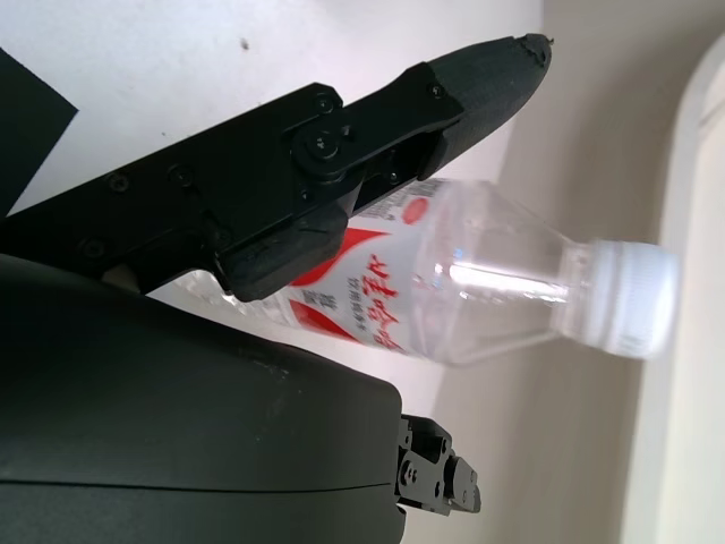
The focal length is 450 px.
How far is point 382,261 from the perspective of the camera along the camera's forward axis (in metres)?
0.12

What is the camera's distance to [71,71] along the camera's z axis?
134 millimetres

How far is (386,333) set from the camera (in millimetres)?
133

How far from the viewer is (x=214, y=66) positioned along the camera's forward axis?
7.14 inches

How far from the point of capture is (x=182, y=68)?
0.17 meters

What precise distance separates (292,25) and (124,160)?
4.66 inches

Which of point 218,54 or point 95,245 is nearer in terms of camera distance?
point 95,245

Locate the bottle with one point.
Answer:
(476, 285)

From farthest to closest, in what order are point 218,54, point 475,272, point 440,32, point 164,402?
point 440,32 > point 218,54 > point 475,272 > point 164,402

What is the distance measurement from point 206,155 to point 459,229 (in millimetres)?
71

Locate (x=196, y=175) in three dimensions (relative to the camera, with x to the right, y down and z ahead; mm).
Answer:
(-29, -16, 74)

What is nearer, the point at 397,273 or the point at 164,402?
the point at 164,402

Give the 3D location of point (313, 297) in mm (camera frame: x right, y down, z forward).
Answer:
(-18, 7, 137)

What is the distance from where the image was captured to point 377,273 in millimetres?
124

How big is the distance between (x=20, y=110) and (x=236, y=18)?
0.322 feet

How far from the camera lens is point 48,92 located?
13.0 centimetres

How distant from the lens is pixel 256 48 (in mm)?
201

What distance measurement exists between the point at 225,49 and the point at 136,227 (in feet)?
0.48
